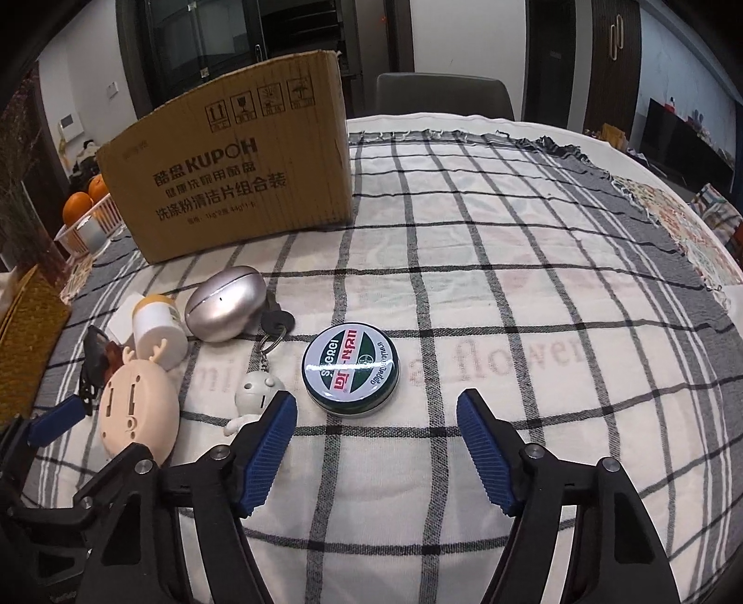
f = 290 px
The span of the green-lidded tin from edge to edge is 4.7 cm.
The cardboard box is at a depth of 17.3 cm.
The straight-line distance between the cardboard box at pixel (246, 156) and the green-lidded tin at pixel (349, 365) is 17.1 cm.
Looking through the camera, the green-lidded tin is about 13.7 cm away.
